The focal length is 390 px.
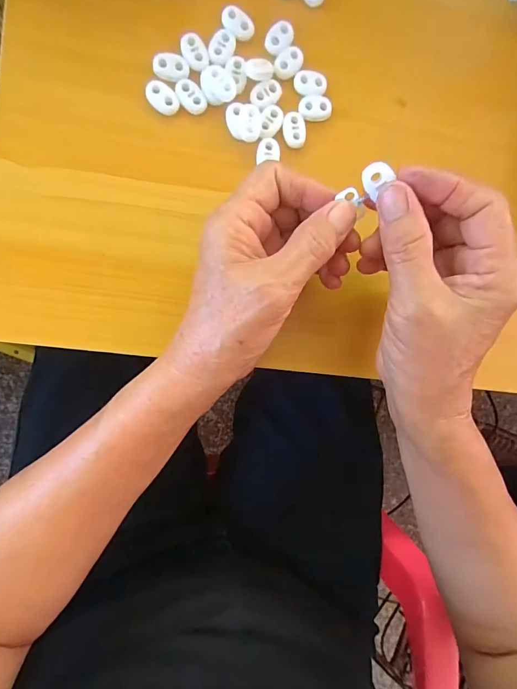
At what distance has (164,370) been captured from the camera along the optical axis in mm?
213

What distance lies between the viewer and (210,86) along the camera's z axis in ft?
0.828

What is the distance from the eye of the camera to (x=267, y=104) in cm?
26.1

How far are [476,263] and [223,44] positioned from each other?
21.1 cm

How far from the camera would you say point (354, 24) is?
0.284 m

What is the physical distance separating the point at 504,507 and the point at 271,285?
205 mm

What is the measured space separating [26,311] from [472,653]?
15.67 inches

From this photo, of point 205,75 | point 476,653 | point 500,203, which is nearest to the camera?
point 500,203

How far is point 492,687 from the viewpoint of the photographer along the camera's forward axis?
253mm

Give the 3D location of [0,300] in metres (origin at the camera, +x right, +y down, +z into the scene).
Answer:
(-0.158, -0.027, 0.236)

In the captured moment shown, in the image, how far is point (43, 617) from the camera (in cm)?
22.9

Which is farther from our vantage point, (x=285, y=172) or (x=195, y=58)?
(x=195, y=58)

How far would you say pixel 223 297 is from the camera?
0.650 feet

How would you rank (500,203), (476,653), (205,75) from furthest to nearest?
(476,653) → (205,75) → (500,203)

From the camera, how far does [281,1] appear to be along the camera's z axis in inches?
10.52

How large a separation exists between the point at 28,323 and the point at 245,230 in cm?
15.2

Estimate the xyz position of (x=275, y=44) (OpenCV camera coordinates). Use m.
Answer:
(0.011, -0.198, 0.262)

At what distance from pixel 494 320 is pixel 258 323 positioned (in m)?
0.118

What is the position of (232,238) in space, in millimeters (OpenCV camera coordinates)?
(-13, -54, 199)

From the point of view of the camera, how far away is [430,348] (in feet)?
0.651

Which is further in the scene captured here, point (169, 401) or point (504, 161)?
point (504, 161)

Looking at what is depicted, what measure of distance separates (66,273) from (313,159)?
0.184 m
